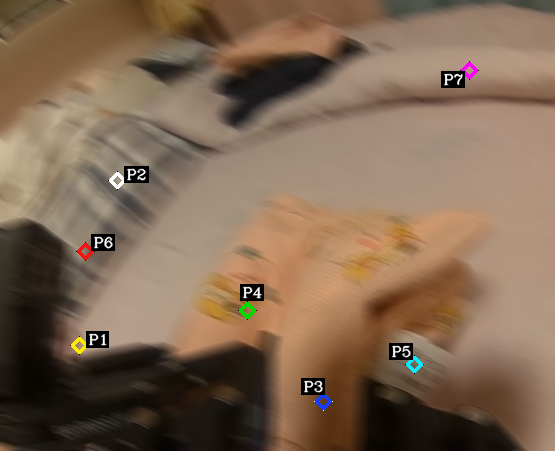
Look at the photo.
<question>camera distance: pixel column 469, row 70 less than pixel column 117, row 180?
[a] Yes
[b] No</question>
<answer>a</answer>
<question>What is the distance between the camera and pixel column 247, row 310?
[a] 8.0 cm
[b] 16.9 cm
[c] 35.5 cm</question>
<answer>b</answer>
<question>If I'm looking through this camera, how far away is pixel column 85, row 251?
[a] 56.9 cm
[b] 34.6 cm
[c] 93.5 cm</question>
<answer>a</answer>
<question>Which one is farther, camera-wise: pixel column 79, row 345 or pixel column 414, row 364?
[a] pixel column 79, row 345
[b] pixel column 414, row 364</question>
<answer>a</answer>
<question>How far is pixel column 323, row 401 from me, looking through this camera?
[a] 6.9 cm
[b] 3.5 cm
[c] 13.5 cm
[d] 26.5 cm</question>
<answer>a</answer>
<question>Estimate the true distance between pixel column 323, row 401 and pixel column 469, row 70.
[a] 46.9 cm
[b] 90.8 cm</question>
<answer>a</answer>
